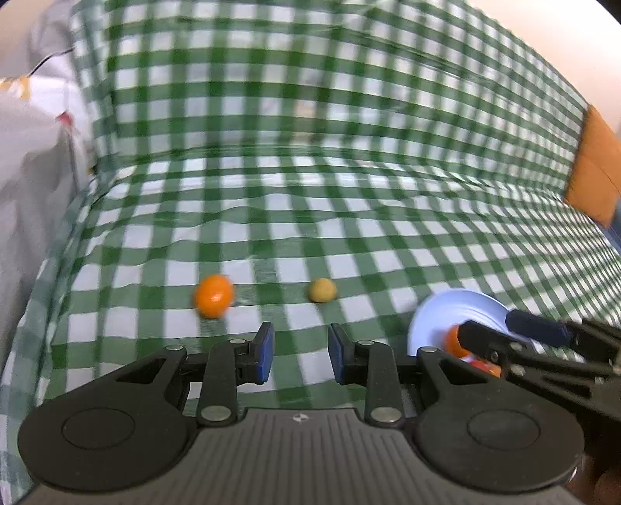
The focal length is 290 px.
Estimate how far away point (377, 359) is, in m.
0.09
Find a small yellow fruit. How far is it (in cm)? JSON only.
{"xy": [322, 289], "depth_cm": 30.3}
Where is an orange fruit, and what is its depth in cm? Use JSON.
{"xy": [214, 296], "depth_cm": 25.4}
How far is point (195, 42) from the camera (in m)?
0.33
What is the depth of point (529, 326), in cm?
16.5
